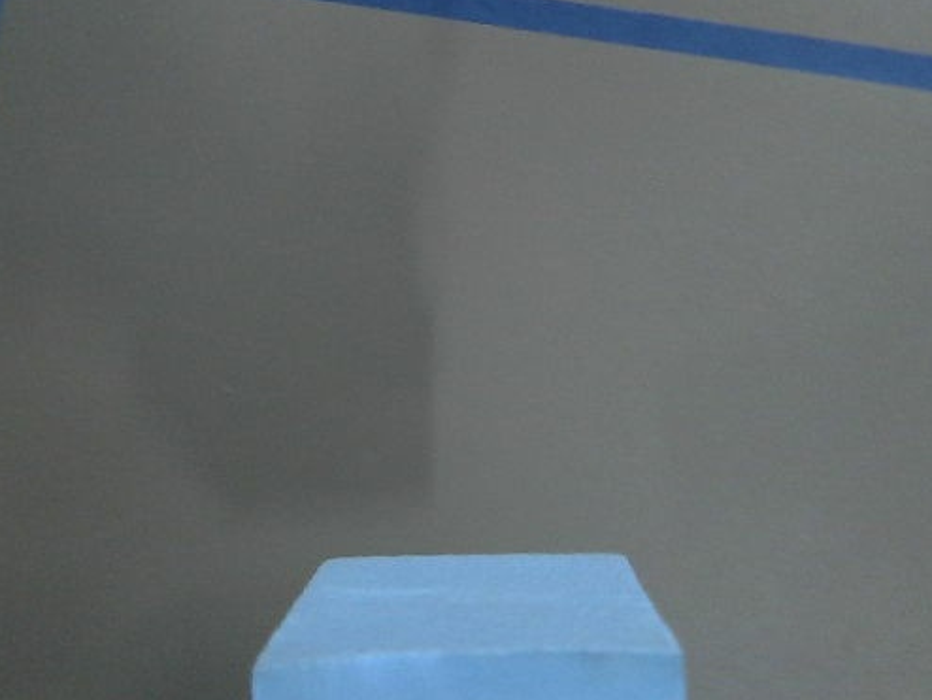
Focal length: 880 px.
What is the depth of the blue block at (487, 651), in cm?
13.1
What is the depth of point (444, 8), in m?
0.256
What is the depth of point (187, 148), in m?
0.263
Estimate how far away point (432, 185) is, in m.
0.259
